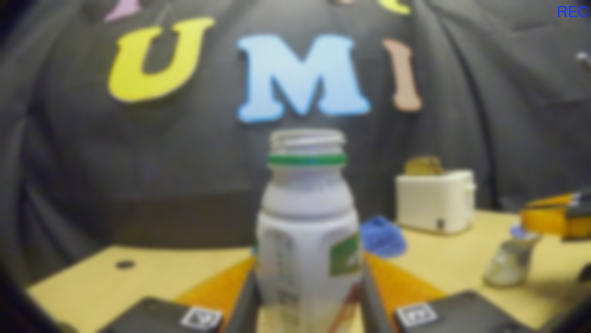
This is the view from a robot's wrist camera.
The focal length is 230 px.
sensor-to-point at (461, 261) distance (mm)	274
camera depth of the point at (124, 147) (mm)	444
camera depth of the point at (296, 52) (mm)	534
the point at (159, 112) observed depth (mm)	464
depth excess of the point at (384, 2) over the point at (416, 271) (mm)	320
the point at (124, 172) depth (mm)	445
